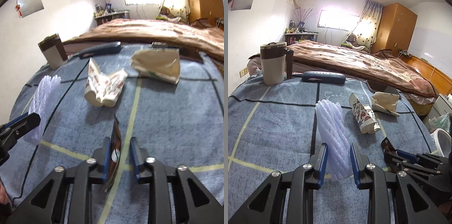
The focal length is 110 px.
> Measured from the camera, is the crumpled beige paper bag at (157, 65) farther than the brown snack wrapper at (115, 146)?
yes
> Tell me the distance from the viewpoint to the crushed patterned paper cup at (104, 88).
6.3 in or so.
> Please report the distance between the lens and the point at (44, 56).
Estimated at 11.6 in.
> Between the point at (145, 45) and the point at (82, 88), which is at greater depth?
That's the point at (145, 45).
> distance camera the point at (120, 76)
6.9 in, roughly.
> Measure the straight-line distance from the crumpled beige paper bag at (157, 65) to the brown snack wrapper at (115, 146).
About 5.9 in, straight-line.
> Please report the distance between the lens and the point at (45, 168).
4.9 in.
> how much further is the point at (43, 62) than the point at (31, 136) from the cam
Around 38.1 in deeper.
